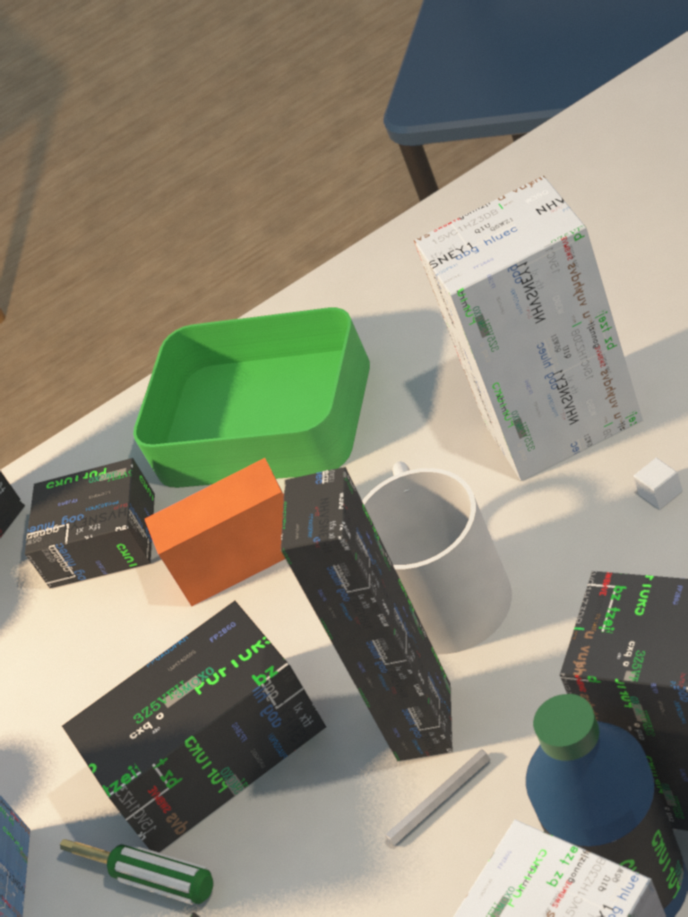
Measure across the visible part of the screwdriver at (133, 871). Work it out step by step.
True size ≈ 2.3 cm
Endpoints: (130, 885), (141, 848)
Apparent size = √((141 - 130)² + (885 - 848)²) = 39 px
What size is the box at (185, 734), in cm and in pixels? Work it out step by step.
True size ≈ 13.2 cm
Endpoints: (104, 793), (286, 661)
Apparent size = √((286 - 104)² + (793 - 661)²) = 225 px
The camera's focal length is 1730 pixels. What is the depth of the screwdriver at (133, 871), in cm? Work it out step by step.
Distance = focal length · true size / apparent size = 1730 · 2.3 / 39 = 102.0 cm
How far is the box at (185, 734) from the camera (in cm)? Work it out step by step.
Distance = focal length · true size / apparent size = 1730 · 13.2 / 225 = 101.5 cm
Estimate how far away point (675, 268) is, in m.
1.264
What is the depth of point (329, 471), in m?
0.935
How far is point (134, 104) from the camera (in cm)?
320.7
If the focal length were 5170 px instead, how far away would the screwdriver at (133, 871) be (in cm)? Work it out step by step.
Distance = focal length · true size / apparent size = 5170 · 2.3 / 39 = 304.9 cm
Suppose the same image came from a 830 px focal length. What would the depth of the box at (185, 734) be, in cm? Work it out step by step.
Distance = focal length · true size / apparent size = 830 · 13.2 / 225 = 48.7 cm
